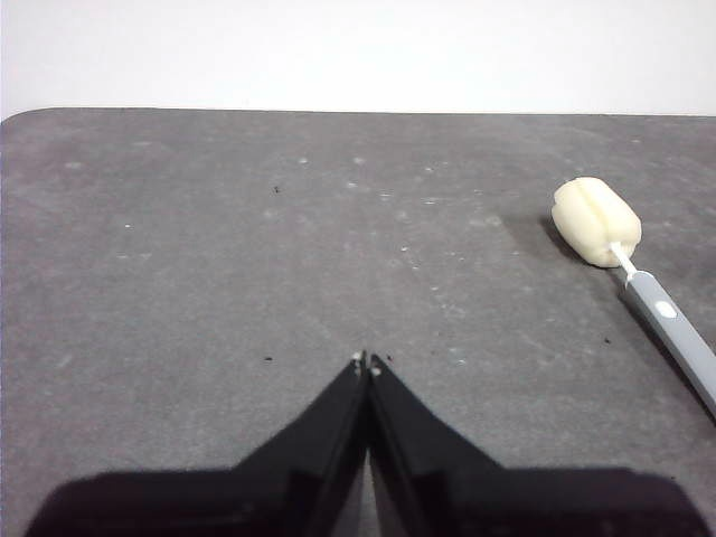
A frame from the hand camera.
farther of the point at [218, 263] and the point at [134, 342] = point at [218, 263]
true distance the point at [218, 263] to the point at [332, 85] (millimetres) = 423
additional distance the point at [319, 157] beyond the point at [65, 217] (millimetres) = 152
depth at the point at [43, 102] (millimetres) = 686
